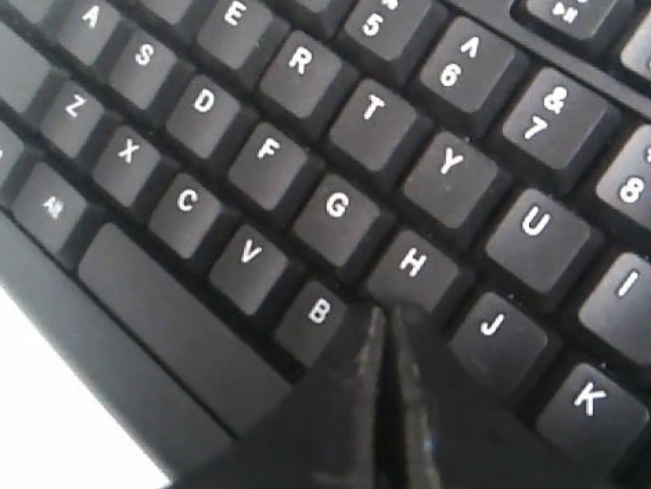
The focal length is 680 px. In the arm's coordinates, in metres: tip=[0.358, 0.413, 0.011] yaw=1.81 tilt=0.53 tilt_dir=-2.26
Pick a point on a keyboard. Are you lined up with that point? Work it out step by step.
Keyboard: pixel (238, 117)
Spot straight below the gripper: (397, 384)
Error right in the picture ~ -0.037 m
Error up in the picture ~ 0.052 m
Picture right, in the arm's axes = (cos(yaw), sin(yaw)) = (cos(1.81), sin(1.81)) = (-0.237, 0.972)
Picture up, in the arm's axes = (-sin(yaw), cos(yaw)) = (-0.972, -0.237)
Move = error right * picture right + error up * picture up = -0.037 * (-0.237, 0.972) + 0.052 * (-0.972, -0.237) = (-0.042, -0.048) m
Target = tip + move = (0.358, 0.413) + (-0.042, -0.048) = (0.316, 0.365) m
Length of the move = sqrt((-0.042)**2 + (-0.048)**2) = 0.064 m
Lined up (within 0.02 m)? 0.064 >= 0.02, so no
